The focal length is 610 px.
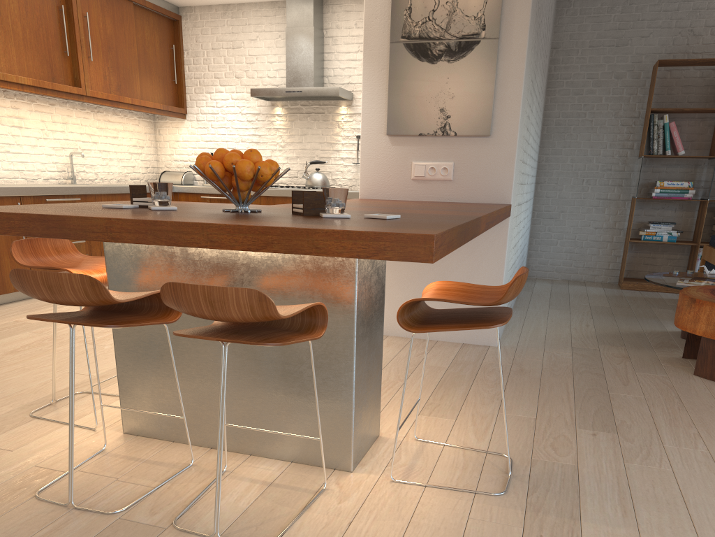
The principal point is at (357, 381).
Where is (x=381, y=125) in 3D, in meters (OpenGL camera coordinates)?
(0.15, 1.64, -3.90)

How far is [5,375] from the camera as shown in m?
3.25

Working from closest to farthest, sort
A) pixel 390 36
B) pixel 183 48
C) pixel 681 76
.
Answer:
pixel 390 36, pixel 681 76, pixel 183 48

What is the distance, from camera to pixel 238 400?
2346 mm

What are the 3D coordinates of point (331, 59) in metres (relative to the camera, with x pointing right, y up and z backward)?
(-0.28, 3.43, -6.48)

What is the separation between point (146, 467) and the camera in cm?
228

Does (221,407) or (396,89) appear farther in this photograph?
(396,89)

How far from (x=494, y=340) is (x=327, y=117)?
3886mm

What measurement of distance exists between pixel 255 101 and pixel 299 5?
3.65 ft

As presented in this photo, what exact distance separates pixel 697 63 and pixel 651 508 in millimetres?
5572

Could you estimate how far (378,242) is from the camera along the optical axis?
1587 millimetres

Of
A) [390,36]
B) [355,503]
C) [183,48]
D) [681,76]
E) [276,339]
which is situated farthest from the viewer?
[183,48]

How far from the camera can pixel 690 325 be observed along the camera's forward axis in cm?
353

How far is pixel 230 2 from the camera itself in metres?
6.58

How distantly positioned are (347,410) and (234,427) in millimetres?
483

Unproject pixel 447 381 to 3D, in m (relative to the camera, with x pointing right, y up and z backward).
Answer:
(0.49, 0.00, -3.35)

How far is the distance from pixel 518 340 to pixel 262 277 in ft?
8.43

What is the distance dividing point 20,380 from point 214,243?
6.67ft

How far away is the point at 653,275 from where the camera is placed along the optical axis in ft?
15.1

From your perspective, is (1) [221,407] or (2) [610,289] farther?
(2) [610,289]

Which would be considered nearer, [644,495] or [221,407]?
[221,407]

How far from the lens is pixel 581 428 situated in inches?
109

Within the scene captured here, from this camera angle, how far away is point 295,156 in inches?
272
